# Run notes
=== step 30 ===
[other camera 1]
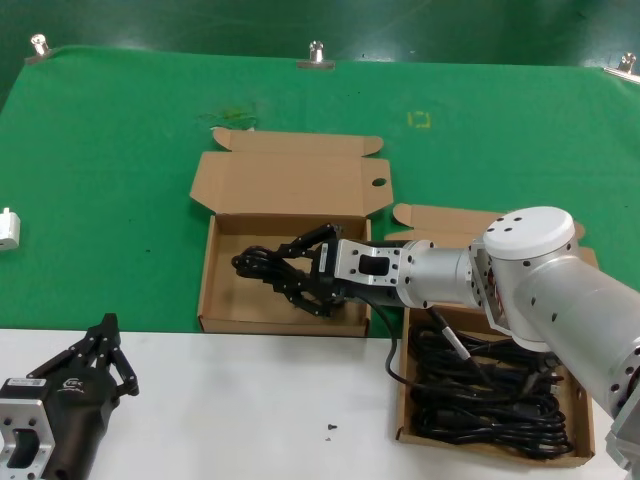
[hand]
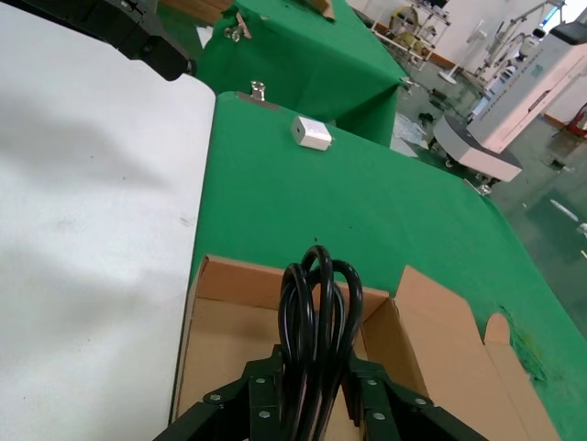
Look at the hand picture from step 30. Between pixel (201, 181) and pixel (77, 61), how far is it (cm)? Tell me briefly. From pixel (77, 61) to pixel (201, 181) it is 24.8 cm.
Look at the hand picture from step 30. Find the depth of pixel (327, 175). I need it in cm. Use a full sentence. The estimated depth of pixel (327, 175) from the camera is 54.6 cm.
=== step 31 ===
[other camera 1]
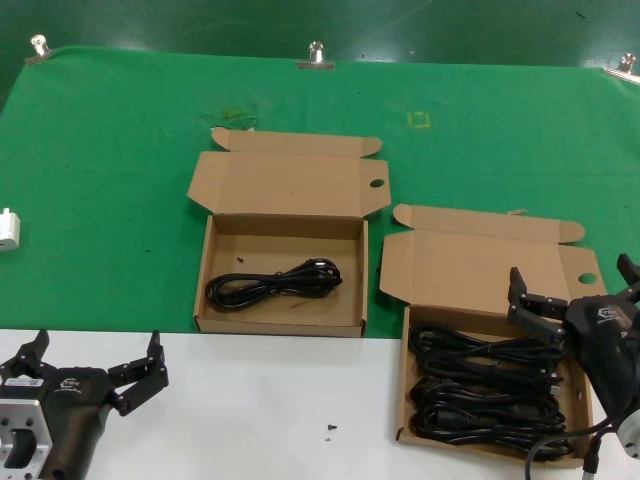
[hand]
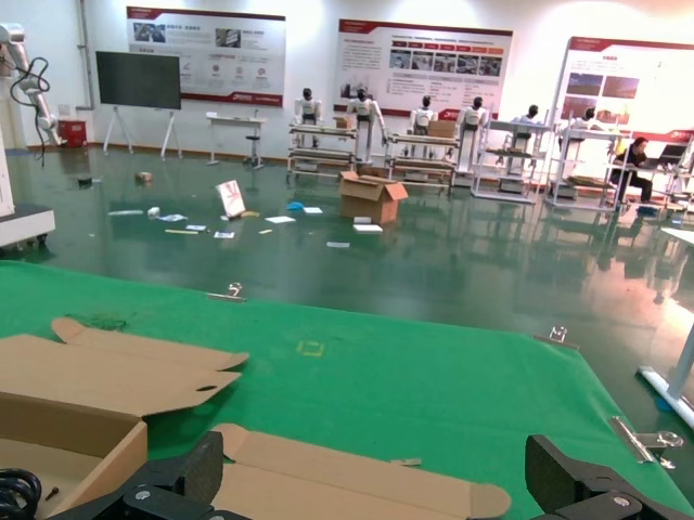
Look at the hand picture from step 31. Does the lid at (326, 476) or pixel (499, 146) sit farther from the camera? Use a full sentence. Between the lid at (326, 476) and pixel (499, 146), the one lying at greater depth is pixel (499, 146).
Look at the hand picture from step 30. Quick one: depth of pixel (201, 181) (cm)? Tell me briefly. Pixel (201, 181) sits 41.2 cm from the camera.
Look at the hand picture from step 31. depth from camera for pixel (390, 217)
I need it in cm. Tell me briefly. The depth of pixel (390, 217) is 450.8 cm.
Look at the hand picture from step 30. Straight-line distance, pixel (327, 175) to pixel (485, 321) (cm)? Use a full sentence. Measured in 3D, the distance from pixel (327, 175) to pixel (485, 321) is 29.4 cm.
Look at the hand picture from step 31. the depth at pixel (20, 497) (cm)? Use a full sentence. The distance between the camera and pixel (20, 497) comes out to 34.8 cm.
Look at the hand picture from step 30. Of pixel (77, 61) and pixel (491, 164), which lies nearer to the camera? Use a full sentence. Between pixel (491, 164) and pixel (77, 61), the nearer to the camera turns out to be pixel (77, 61).
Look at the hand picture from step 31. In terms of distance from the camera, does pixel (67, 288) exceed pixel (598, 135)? No.
